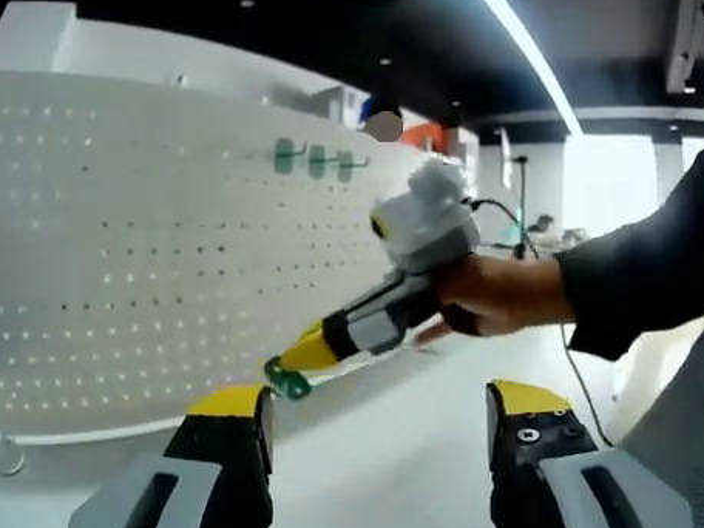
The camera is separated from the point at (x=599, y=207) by 399 cm.
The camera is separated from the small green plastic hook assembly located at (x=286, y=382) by 25 cm.
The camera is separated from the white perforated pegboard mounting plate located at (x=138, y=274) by 28 cm.
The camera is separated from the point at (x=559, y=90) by 277 cm.
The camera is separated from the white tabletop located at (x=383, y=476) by 27 cm.
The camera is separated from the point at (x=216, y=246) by 33 cm.
